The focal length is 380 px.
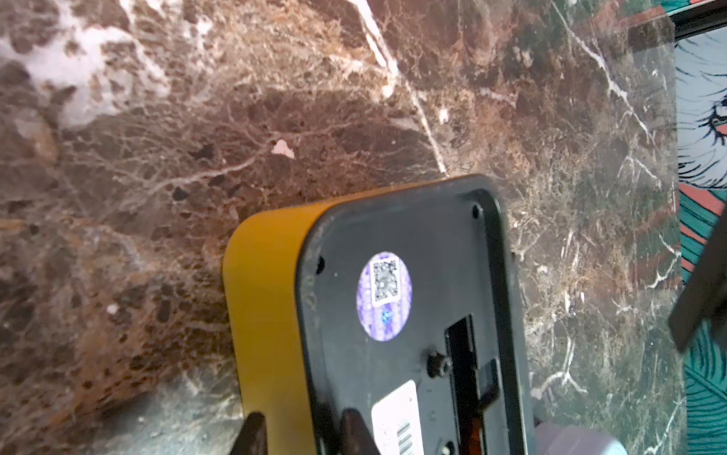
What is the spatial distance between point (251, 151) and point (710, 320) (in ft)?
0.526

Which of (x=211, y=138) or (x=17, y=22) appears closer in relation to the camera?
(x=17, y=22)

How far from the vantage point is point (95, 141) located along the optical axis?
0.087m

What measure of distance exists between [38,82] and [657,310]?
594mm

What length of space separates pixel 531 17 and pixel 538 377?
225mm

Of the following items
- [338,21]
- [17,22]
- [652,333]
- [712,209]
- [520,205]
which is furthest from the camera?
[712,209]

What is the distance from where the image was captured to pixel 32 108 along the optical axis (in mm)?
77

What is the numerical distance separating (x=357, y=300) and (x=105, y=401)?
0.070 m

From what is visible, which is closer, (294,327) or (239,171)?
(294,327)

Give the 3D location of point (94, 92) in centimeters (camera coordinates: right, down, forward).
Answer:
(-7.0, -3.3, 8.7)

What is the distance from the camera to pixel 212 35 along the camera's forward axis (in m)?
0.110

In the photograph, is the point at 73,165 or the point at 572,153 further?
the point at 572,153

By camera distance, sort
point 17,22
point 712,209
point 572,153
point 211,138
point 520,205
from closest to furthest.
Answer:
1. point 17,22
2. point 211,138
3. point 520,205
4. point 572,153
5. point 712,209

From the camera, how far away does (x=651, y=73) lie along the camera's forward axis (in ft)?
1.659

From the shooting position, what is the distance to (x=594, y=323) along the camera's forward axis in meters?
0.350

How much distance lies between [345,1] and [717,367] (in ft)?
2.439

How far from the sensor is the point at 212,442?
0.359ft

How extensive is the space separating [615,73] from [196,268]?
0.443m

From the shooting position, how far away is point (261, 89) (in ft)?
0.402

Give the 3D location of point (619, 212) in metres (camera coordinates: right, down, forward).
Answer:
(0.236, -0.015, 0.403)

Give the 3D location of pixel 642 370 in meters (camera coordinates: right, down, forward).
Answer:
(0.280, 0.137, 0.447)

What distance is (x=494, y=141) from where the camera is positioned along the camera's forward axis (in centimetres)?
23.6

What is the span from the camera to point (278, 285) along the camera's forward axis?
0.088 metres
